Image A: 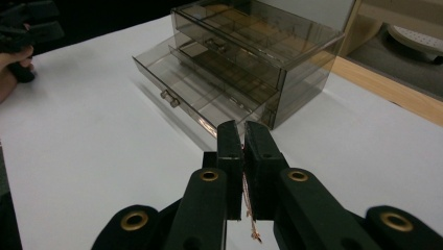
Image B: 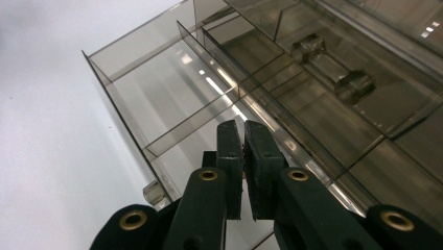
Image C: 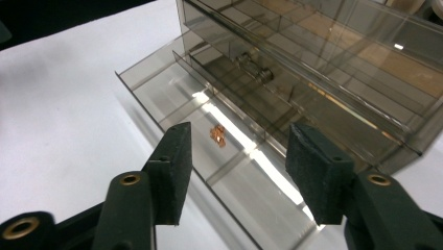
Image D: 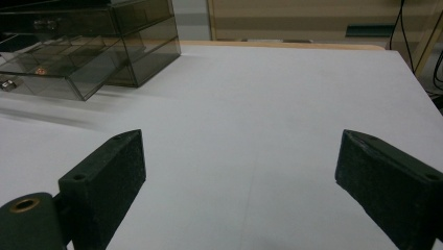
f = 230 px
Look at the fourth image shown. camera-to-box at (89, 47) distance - 29.4 centimetres
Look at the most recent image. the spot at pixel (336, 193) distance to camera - 15.5 centimetres
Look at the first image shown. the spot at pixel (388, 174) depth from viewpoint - 27.5 centimetres
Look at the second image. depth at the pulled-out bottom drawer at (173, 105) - 18.8 centimetres
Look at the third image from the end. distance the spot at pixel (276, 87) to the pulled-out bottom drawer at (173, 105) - 8.7 centimetres
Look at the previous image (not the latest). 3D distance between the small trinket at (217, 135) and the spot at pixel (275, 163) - 6.7 centimetres
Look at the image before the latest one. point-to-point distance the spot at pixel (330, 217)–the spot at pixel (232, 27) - 15.8 centimetres
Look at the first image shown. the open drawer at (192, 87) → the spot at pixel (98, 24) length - 100.6 centimetres
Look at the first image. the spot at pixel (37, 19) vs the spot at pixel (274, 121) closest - The spot at pixel (274, 121)
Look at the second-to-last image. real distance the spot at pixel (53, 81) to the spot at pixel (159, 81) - 14.6 centimetres
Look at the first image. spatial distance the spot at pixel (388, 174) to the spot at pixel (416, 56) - 175.0 centimetres
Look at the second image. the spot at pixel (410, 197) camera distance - 14.8 centimetres
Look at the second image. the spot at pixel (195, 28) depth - 17.8 centimetres
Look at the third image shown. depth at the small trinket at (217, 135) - 20.5 centimetres
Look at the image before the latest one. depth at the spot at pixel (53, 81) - 30.7 centimetres
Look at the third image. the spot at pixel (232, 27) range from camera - 18.4 centimetres
